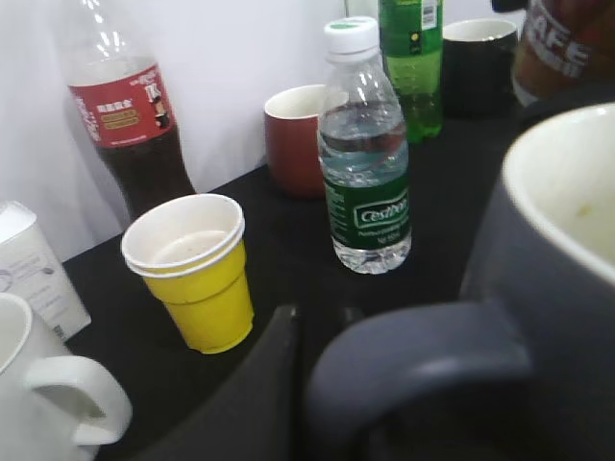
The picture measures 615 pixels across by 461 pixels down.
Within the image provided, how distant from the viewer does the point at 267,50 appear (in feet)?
1.463

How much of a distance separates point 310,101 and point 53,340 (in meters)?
0.292

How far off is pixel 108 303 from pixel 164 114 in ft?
0.470

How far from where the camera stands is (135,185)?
335 millimetres

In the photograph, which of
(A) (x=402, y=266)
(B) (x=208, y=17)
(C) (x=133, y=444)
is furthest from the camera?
(B) (x=208, y=17)

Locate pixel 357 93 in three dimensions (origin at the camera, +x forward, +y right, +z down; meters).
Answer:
(0.269, 0.029, -0.069)

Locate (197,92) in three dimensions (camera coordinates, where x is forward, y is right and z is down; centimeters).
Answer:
(41.9, -9.7, -10.8)

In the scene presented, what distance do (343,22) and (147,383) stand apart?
9.34 inches

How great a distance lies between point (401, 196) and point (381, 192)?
0.016 metres

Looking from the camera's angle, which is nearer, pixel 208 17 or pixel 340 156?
pixel 340 156

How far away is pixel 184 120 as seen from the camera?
0.421m

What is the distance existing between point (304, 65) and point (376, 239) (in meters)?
0.242

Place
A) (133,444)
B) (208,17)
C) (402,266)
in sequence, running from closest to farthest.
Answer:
(133,444)
(402,266)
(208,17)

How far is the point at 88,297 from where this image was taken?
0.355 m

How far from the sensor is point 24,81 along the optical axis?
34.7 cm

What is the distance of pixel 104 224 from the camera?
0.413 metres

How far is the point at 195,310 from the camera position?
26.8 cm

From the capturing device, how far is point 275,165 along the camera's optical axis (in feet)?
1.349

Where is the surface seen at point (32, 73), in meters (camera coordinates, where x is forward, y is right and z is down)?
(0.348, -0.201, -0.103)

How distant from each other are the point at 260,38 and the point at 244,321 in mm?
270

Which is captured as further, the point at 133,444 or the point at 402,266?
the point at 402,266

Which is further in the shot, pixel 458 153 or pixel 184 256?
pixel 458 153

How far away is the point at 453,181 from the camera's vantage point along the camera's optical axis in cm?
40.2
